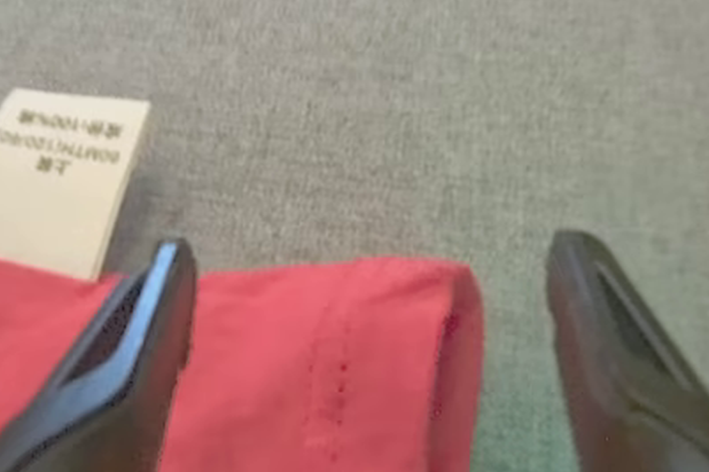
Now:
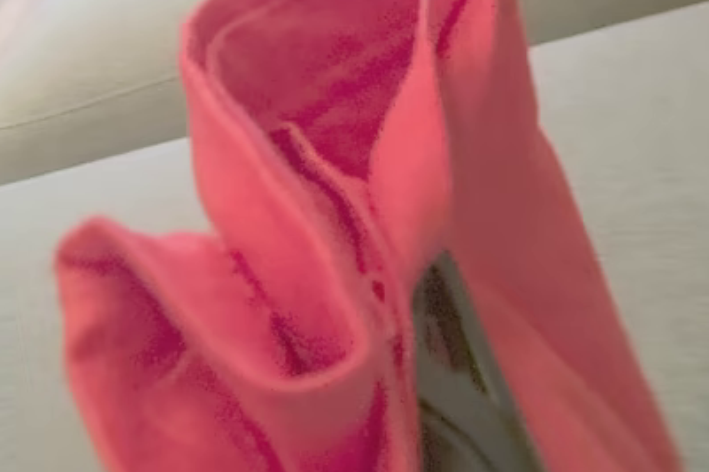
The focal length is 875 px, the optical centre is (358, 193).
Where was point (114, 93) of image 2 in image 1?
out of view
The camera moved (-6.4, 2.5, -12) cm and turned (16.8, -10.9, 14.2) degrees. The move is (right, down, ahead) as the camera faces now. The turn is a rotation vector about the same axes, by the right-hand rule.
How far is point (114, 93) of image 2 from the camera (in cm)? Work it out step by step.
In image 1: out of view, so can't triangulate
Depth ≈ 62.3 cm
